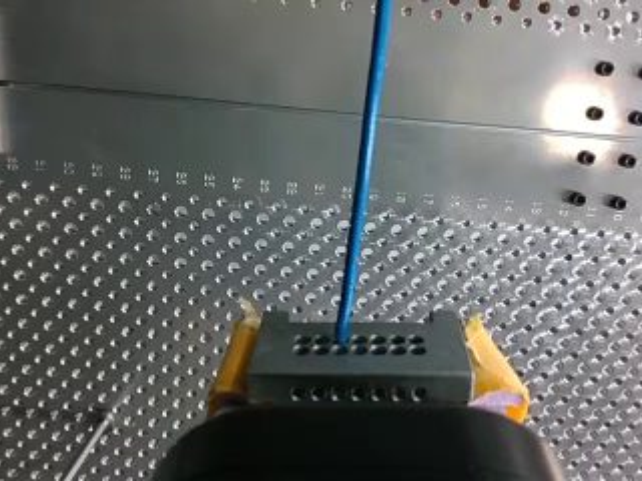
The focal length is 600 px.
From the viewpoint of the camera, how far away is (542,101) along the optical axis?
1.364 feet

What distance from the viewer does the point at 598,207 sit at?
17.11 inches

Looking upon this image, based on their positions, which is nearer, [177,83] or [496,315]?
[177,83]

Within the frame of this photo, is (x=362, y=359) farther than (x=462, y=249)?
No

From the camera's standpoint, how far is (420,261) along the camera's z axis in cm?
45.5

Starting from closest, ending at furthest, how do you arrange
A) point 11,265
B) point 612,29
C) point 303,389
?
1. point 303,389
2. point 612,29
3. point 11,265

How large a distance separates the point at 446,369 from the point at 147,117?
14.69 inches

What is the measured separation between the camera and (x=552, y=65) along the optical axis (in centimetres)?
40.9

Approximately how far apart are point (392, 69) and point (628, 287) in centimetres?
24.3

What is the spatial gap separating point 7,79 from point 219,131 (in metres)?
0.147

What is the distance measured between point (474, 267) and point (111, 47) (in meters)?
0.300

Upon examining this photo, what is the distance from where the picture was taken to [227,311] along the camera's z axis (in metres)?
0.471

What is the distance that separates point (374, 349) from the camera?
0.111 metres

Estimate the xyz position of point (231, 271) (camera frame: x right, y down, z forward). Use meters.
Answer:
(-0.068, 0.024, 0.462)

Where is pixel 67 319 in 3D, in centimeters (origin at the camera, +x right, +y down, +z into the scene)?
(-19.6, 6.2, 47.8)

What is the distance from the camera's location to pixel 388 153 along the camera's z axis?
431 millimetres

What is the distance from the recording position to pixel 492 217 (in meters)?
0.440

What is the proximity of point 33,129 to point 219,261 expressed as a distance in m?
0.158

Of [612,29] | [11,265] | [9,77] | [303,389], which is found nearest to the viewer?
[303,389]

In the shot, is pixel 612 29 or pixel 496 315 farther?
pixel 496 315

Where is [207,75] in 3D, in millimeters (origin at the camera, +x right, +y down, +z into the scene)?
(-77, -113, 421)

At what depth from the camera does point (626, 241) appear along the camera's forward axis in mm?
441

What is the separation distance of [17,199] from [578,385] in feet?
1.489
